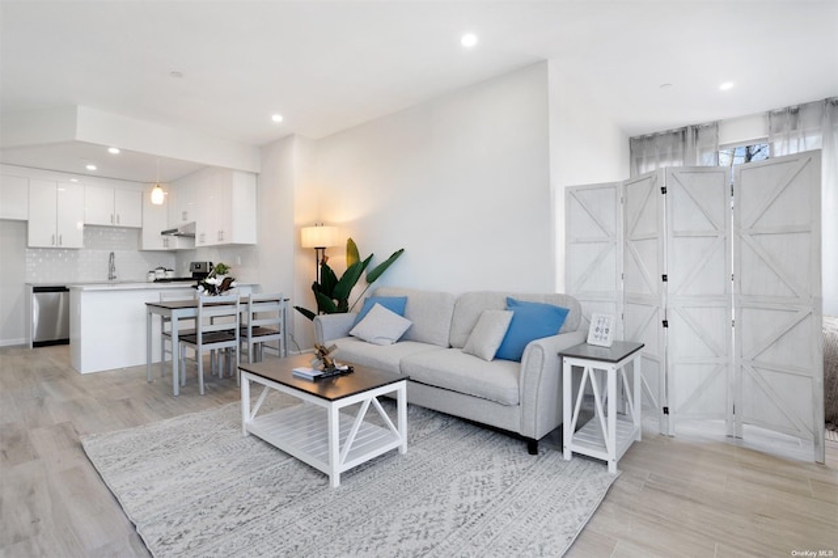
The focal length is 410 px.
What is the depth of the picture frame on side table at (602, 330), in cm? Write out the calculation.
Opposite edges: (600, 313), (600, 346)
Physical span ≈ 21.7 cm
Apparent span = 346 - 313 = 33 px
Depth = focal length × physical span / apparent span = 410 × 21.7 / 33 = 269.6 cm
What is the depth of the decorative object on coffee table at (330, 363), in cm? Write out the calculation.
Opposite edges: (312, 366), (352, 366)
Physical span ≈ 24.8 cm
Apparent span = 352 - 312 = 40 px
Depth = focal length × physical span / apparent span = 410 × 24.8 / 40 = 254.2 cm
